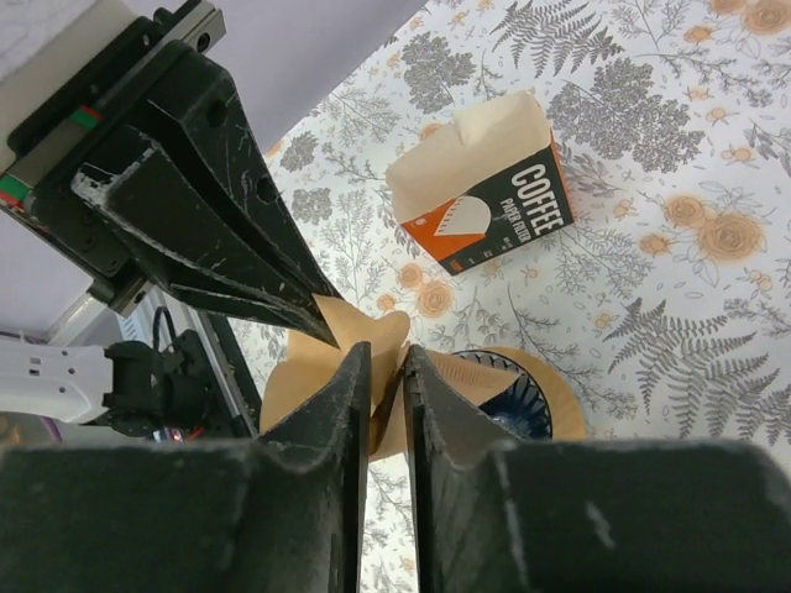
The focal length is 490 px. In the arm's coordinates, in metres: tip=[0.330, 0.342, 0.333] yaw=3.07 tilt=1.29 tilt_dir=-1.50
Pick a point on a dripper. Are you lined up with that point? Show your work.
Dripper: pixel (532, 395)
Where the gripper would land if it went straight down: (390, 357)
Error right in the picture ≈ 0.013 m
Error up in the picture ≈ 0.017 m, after correcting for the viewing angle (in raw pixels, the point is below the landing spot)
Picture right, in the arm's axes = (cos(yaw), sin(yaw)) = (cos(3.07), sin(3.07)) = (-0.997, 0.072)
Picture up, in the arm's axes = (-sin(yaw), cos(yaw)) = (-0.072, -0.997)
Move = error right · picture right + error up · picture up = 0.013 · (-0.997, 0.072) + 0.017 · (-0.072, -0.997) = (-0.014, -0.016) m
New position = tip + move = (0.330, 0.342) + (-0.014, -0.016) = (0.316, 0.326) m
Distance to move = √((-0.014)² + (-0.016)²) = 0.021 m
Lined up (within 0.02 m)? 0.021 ≥ 0.02, so no
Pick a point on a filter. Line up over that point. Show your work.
Filter: pixel (310, 372)
Where the gripper would land if it went straight down: (390, 357)
Error right in the picture ≈ -0.055 m
Error up in the picture ≈ 0.008 m, after correcting for the viewing angle (in raw pixels, the point is below the landing spot)
Picture right, in the arm's axes = (cos(yaw), sin(yaw)) = (cos(3.07), sin(3.07)) = (-0.997, 0.072)
Picture up, in the arm's axes = (-sin(yaw), cos(yaw)) = (-0.072, -0.997)
Move = error right · picture right + error up · picture up = -0.055 · (-0.997, 0.072) + 0.008 · (-0.072, -0.997) = (0.054, -0.012) m
New position = tip + move = (0.330, 0.342) + (0.054, -0.012) = (0.384, 0.330) m
Distance to move = √(0.054² + (-0.012)²) = 0.055 m
Already lined up (within 0.02 m)? 0.055 ≥ 0.02, so no
